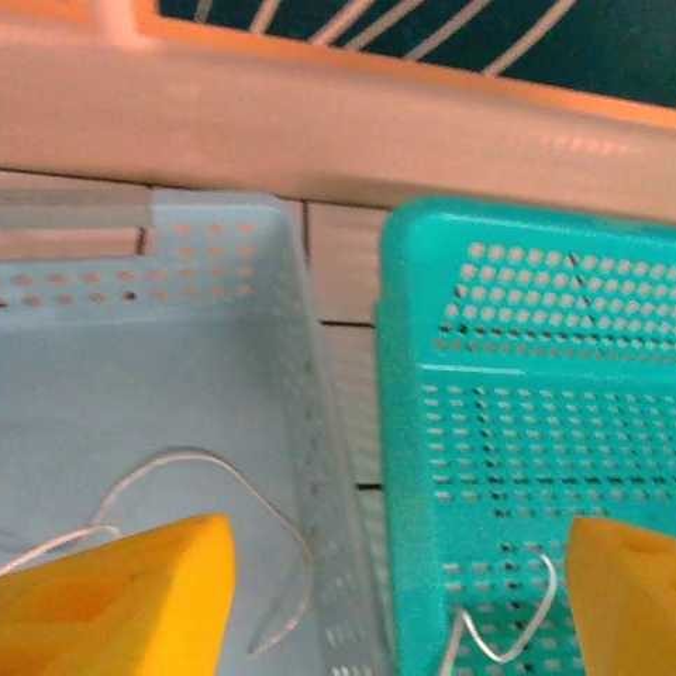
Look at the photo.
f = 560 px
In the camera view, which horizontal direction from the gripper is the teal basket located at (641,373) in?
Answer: right
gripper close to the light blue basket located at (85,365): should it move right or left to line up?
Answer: left
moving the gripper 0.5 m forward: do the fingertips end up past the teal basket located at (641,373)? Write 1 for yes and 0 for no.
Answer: 1
